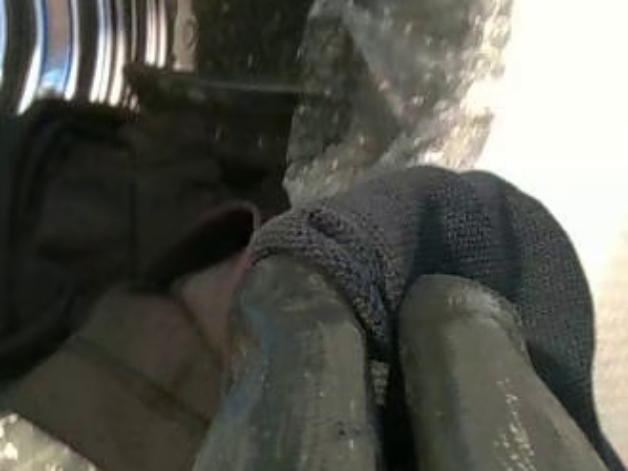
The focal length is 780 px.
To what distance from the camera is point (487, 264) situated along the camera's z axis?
0.112 meters

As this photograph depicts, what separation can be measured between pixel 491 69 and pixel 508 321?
0.609ft

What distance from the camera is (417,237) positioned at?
4.02 inches

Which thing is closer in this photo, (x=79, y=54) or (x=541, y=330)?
(x=541, y=330)

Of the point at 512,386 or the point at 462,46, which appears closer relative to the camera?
the point at 512,386

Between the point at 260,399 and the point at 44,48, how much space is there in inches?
28.67

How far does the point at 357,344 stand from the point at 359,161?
7.51 inches

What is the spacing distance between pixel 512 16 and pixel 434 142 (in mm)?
49

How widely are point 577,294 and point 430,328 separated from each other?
54 mm

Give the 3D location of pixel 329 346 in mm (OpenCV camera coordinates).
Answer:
(1, 10, 72)

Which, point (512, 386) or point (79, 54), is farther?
point (79, 54)

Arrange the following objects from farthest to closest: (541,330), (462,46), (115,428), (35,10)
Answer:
1. (35,10)
2. (462,46)
3. (115,428)
4. (541,330)

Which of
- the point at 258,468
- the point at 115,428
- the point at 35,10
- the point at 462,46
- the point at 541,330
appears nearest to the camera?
the point at 258,468

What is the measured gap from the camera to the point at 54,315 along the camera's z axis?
0.241 meters

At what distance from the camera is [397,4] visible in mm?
274

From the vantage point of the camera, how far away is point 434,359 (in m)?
0.072

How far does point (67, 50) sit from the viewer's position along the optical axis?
2.374 feet

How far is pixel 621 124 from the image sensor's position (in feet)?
0.974

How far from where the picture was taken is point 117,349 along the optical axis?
0.196 metres

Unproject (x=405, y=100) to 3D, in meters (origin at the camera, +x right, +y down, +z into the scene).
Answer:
(0.031, -0.046, 0.263)

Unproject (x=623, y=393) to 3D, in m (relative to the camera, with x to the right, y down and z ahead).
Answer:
(0.133, 0.069, 0.337)

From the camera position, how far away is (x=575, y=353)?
0.119 metres
